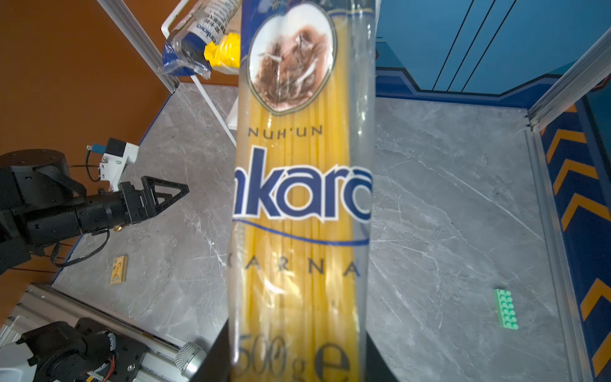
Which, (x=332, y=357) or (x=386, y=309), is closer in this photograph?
(x=332, y=357)

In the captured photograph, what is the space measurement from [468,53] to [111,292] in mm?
1031

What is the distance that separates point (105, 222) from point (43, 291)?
1.540 feet

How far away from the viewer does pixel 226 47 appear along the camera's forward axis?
0.244 meters

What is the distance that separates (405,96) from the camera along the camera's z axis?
659mm

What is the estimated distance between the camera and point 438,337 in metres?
0.396

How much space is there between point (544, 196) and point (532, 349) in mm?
295

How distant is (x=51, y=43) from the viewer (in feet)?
1.780

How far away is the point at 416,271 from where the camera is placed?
1.466ft

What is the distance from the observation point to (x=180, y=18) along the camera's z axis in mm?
318

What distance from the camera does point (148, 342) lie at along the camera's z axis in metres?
0.474

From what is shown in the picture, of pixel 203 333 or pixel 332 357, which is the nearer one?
pixel 332 357

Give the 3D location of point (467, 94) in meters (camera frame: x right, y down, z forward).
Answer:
(0.477, -0.236, 0.601)

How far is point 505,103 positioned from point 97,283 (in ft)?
3.857

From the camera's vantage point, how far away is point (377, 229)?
19.42 inches

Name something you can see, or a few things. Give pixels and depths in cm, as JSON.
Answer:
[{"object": "Ankara pack", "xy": [298, 198], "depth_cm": 6.4}, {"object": "green block", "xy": [505, 309], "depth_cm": 38.6}]

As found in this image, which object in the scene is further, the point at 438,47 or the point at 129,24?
the point at 129,24

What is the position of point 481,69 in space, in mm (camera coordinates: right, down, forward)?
(460, -271, 538)
